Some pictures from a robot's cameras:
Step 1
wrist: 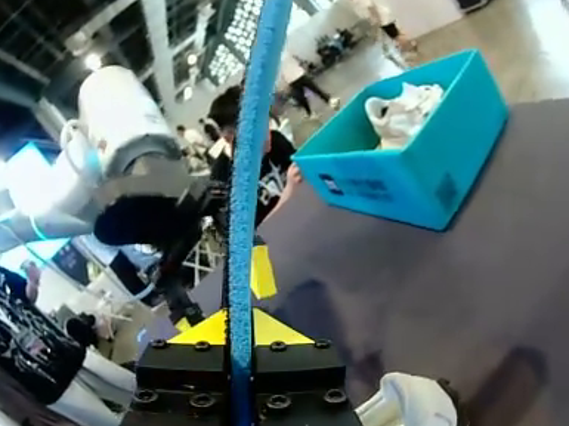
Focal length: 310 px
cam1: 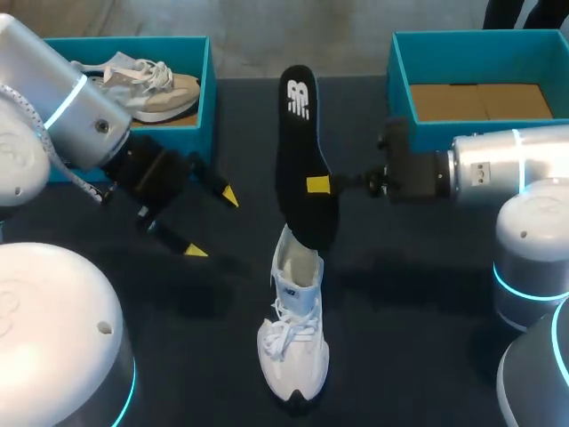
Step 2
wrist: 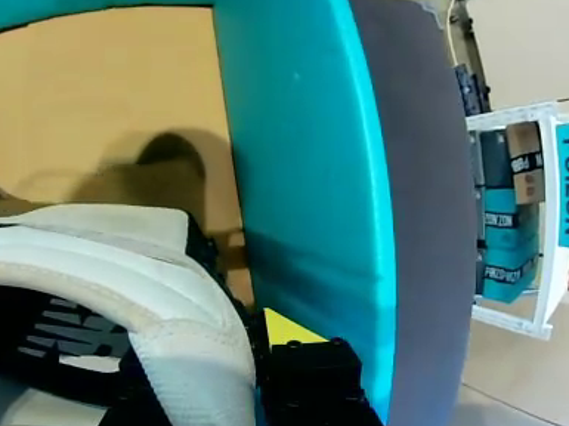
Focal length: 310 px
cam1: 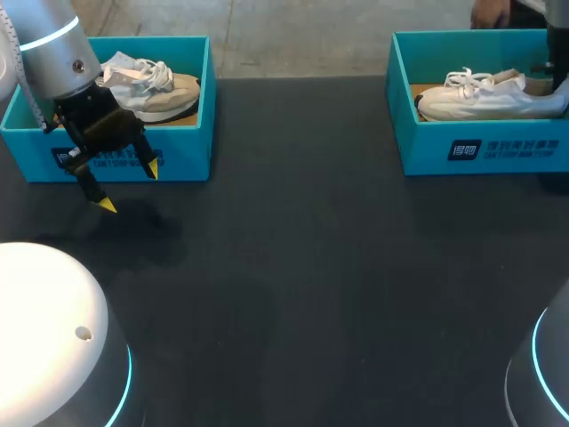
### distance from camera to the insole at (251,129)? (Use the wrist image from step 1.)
7.5 centimetres

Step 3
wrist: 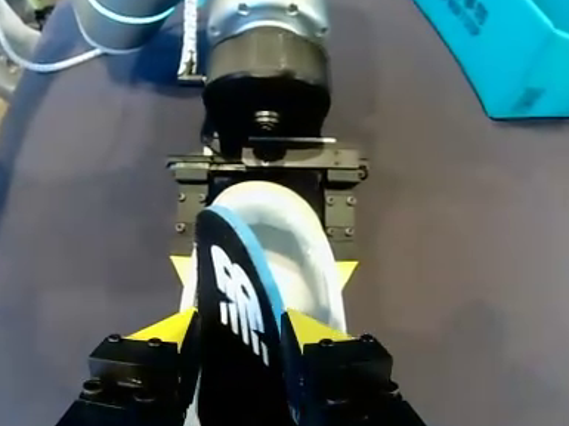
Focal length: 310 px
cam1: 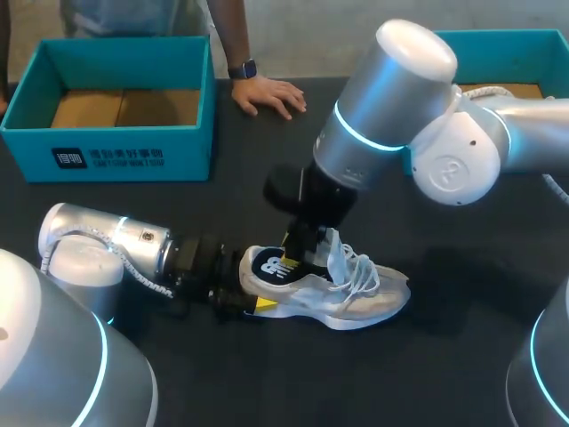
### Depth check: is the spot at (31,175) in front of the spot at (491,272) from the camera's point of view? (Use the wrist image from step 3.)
no

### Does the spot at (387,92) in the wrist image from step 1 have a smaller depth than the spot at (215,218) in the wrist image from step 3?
no

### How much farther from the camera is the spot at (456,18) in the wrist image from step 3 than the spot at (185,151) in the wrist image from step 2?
8.5 centimetres

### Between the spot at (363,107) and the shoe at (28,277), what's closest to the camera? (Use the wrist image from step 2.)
the shoe at (28,277)

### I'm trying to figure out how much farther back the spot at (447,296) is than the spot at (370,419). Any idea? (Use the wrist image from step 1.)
12.9 centimetres

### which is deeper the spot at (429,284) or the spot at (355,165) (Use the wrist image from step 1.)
the spot at (355,165)

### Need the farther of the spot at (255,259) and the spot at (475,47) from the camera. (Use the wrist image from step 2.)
the spot at (475,47)

